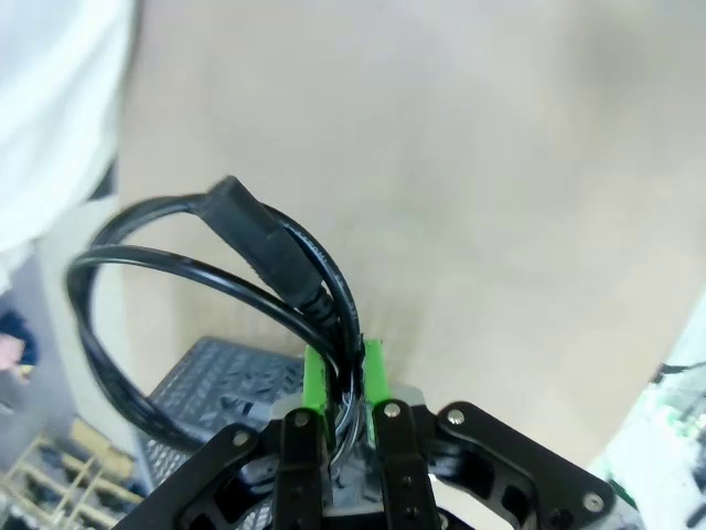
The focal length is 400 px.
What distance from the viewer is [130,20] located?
10.02 inches

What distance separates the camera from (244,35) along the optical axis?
0.265 m

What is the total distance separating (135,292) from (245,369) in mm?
151

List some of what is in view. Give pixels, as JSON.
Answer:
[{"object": "cable", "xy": [265, 248]}]

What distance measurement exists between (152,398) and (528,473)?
306 mm

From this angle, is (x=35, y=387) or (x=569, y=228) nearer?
(x=569, y=228)

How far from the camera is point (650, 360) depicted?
0.349 metres

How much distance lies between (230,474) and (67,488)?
288.9 centimetres

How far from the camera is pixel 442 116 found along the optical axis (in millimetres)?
279

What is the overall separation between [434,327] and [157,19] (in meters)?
0.367

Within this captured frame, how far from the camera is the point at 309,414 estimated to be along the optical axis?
106 millimetres

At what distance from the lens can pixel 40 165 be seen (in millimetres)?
256

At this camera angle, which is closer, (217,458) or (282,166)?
(217,458)

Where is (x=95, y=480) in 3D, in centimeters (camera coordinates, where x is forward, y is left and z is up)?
(200.0, 171.6, -139.6)

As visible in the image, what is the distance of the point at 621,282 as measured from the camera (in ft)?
1.039

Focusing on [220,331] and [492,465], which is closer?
[492,465]

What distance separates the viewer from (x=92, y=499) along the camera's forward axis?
1.936m

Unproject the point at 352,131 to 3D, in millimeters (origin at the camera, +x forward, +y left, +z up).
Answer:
(292, 1, 105)
